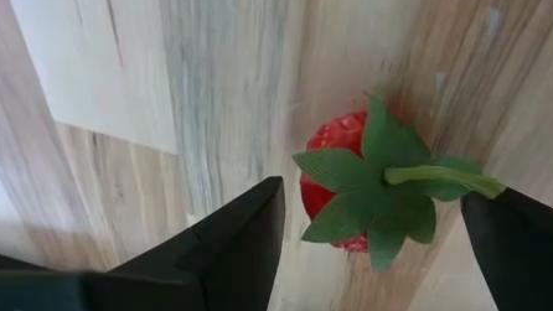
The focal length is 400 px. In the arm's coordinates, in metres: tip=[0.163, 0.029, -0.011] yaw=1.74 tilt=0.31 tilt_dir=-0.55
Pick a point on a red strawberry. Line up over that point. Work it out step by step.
Red strawberry: at (337, 135)
Where the gripper would land: (372, 193)
Error right in the image ≈ -0.008 m
Error up in the image ≈ 0.024 m
Image right, in the arm's axes = (cos(yaw), sin(yaw)) = (cos(1.74), sin(1.74)) = (-0.168, 0.986)
Image up, in the arm's axes = (-sin(yaw), cos(yaw)) = (-0.986, -0.168)
Move = error right × image right + error up × image up = -0.008 × (-0.168, 0.986) + 0.024 × (-0.986, -0.168) = (-0.022, -0.012) m
Goal = tip + move = (0.163, 0.029) + (-0.022, -0.012) = (0.141, 0.017) m
Distance to move = √((-0.022)² + (-0.012)²) = 0.025 m
Lined up to begin with (within 0.02 m)? 0.025 ≥ 0.02, so no
